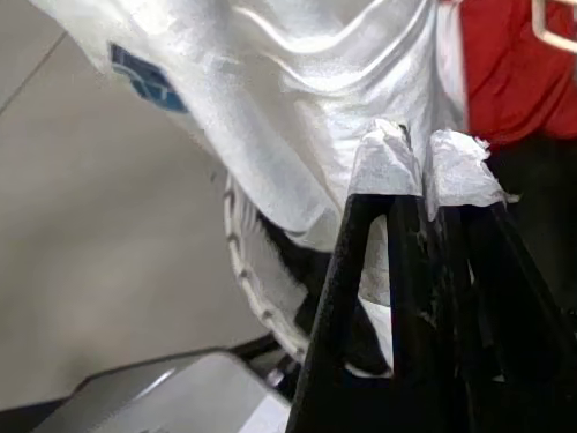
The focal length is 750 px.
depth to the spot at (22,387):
103.8 cm.
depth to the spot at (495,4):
58.1 cm.
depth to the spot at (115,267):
105.9 cm.
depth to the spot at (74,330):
104.3 cm.
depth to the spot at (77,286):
106.5 cm.
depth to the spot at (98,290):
105.3 cm.
